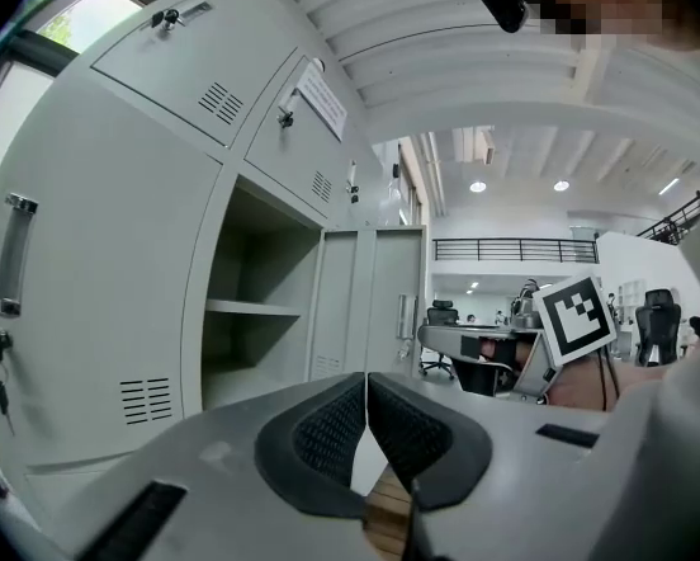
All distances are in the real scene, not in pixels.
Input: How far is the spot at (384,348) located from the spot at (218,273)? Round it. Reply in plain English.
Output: Measured point to point, the spot at (384,348) and the spot at (218,273) are 59 centimeters apart.
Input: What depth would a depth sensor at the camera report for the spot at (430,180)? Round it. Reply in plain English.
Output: Relative to the camera, the spot at (430,180) sits at a depth of 513 centimeters.
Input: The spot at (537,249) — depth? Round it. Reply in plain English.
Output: The estimated depth of the spot at (537,249) from the camera is 448 centimeters.
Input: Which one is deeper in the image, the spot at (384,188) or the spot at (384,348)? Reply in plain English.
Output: Of the spot at (384,348) and the spot at (384,188), the one farther from the camera is the spot at (384,188).
